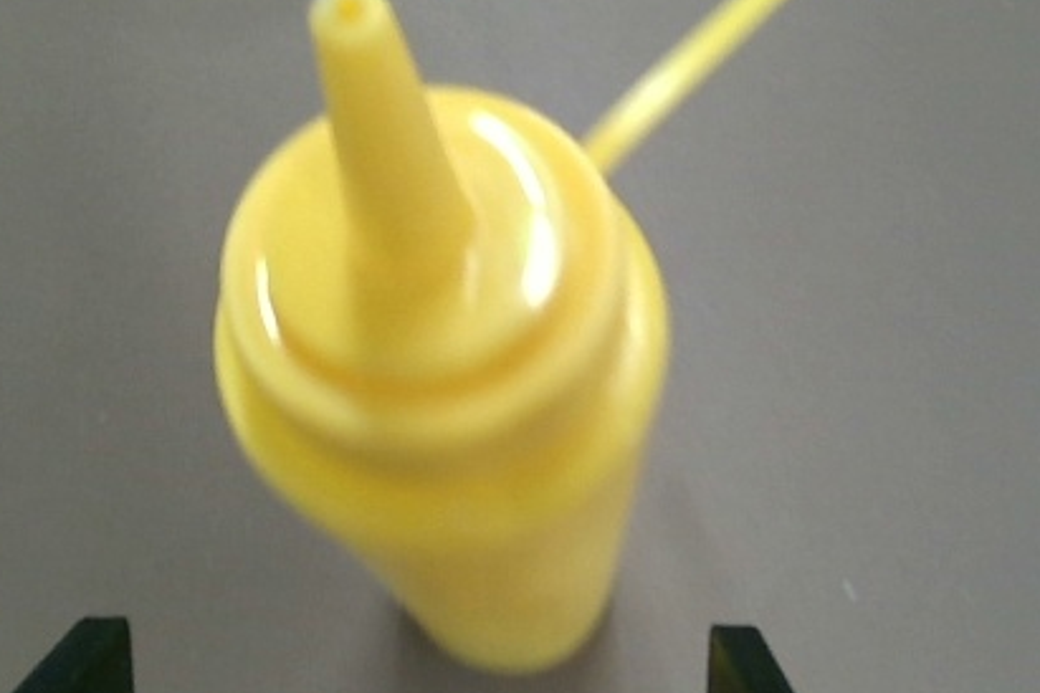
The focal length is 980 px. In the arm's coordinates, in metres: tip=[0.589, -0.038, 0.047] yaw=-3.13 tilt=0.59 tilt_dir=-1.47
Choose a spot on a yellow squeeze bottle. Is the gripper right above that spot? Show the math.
Yellow squeeze bottle: at (441, 330)
Going straight down, the gripper lands at: (430, 646)
Gap right in the image: about 0.012 m
Gap up in the image: about 0.014 m
Image right, in the arm's axes = (cos(yaw), sin(yaw)) = (cos(-3.13), sin(-3.13)) = (-1.000, -0.012)
Image up, in the arm's axes = (-sin(yaw), cos(yaw)) = (0.012, -1.000)
Move = gap right * image right + gap up * image up = 0.012 * (-1.000, -0.012) + 0.014 * (0.012, -1.000) = (-0.012, -0.014) m
New position = tip + move = (0.589, -0.038) + (-0.012, -0.014) = (0.577, -0.052) m
Length of the move = sqrt((-0.012)^2 + (-0.014)^2) = 0.018 m
Lined up (within 0.02 m)? 0.018 < 0.02, so yes
